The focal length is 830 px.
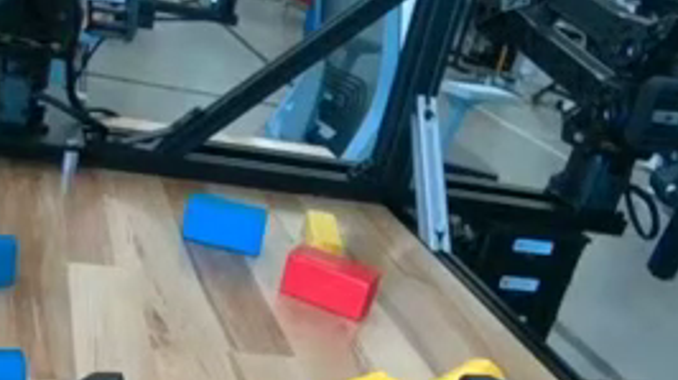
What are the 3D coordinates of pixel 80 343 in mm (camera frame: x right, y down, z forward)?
(-146, 86, 445)

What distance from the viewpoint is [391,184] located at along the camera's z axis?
2.697 ft

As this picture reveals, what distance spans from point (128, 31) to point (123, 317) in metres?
0.19

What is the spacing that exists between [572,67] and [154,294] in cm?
61.1

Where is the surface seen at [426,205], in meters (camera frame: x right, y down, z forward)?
(0.074, 0.015, 0.745)

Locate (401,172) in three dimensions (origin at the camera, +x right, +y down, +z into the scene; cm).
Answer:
(5.7, -1.6, 81.8)

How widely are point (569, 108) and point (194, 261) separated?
55.2cm

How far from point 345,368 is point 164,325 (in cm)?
11.3

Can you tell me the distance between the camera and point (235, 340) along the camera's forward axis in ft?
1.63

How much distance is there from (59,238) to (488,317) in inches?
12.64

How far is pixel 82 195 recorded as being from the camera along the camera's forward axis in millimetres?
662

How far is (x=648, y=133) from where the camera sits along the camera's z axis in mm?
912

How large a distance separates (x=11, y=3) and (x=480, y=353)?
0.38 m

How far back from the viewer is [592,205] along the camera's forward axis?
94.0 cm

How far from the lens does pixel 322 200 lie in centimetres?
80.4

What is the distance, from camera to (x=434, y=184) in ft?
2.46

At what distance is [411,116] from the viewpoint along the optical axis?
2.571 feet

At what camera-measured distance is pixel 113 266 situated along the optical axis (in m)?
0.55
